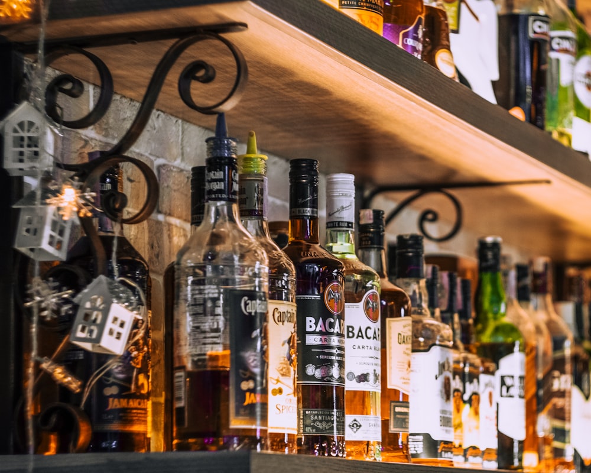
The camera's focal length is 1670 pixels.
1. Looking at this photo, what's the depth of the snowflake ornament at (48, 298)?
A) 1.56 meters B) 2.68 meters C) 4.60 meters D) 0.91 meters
A
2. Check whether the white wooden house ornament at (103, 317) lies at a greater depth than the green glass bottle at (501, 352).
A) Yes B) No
B
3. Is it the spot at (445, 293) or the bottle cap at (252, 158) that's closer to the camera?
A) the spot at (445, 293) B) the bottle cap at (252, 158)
B
